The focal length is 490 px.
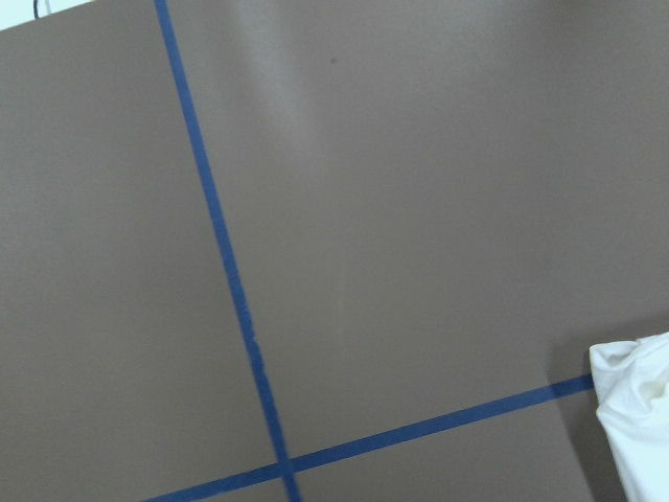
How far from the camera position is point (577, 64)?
1.244ft

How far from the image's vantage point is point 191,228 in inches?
15.37

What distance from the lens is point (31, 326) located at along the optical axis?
0.392 m

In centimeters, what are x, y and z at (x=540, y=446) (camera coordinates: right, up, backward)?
(14.5, -13.5, -34.2)

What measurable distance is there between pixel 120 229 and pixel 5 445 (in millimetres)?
191

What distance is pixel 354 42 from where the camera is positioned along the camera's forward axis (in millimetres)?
399

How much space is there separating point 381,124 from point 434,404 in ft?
0.714

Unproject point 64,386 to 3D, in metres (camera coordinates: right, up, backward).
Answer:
(-0.213, -0.104, -0.382)

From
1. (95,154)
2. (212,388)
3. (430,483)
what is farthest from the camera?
(95,154)

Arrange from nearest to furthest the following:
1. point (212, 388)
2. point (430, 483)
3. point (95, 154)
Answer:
point (430, 483) < point (212, 388) < point (95, 154)

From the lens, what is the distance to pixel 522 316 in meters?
0.355

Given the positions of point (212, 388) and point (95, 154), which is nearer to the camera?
point (212, 388)

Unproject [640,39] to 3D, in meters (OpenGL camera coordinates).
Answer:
(0.239, 0.168, -0.378)

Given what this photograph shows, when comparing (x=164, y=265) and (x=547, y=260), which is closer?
(x=547, y=260)

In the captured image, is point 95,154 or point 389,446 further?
point 95,154

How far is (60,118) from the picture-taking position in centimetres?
41.5

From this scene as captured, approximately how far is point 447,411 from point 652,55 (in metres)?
0.316

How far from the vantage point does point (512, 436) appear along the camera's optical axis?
0.345 m

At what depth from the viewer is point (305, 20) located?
0.405 metres

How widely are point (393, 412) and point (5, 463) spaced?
1.001 feet

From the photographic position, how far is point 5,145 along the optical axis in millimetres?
416

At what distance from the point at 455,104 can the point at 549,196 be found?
102 millimetres

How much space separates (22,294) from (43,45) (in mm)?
218
